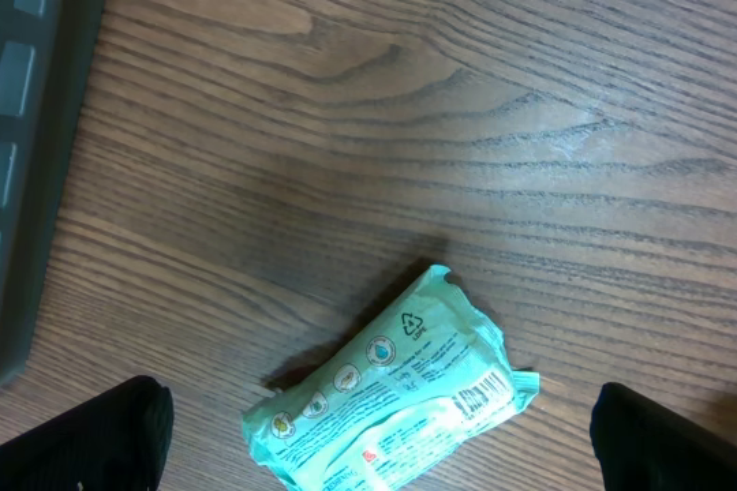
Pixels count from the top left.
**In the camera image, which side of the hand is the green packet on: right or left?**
Right

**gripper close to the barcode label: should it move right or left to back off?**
Left

